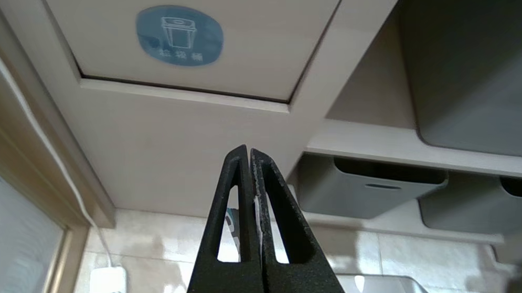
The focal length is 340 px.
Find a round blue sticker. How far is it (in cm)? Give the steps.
Pixel: (180, 34)
Edges: (136, 29), (222, 42)
Apparent size = √((222 − 136)² + (42 − 29)²) = 87 px
Real size ≈ 9.7 cm
Depth = focal length × real size ÷ apparent size = 340 × 9.7 ÷ 87 = 37.9 cm
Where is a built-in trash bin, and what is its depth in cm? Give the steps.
Pixel: (348, 187)
Edges: (299, 182), (421, 195)
Apparent size = √((421 − 299)² + (195 − 182)²) = 123 px
Real size ≈ 28.5 cm
Depth = focal length × real size ÷ apparent size = 340 × 28.5 ÷ 123 = 78.8 cm
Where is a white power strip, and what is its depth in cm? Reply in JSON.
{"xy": [107, 291], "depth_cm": 83.1}
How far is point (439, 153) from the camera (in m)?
0.609
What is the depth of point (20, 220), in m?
0.626
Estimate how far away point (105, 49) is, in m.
0.418
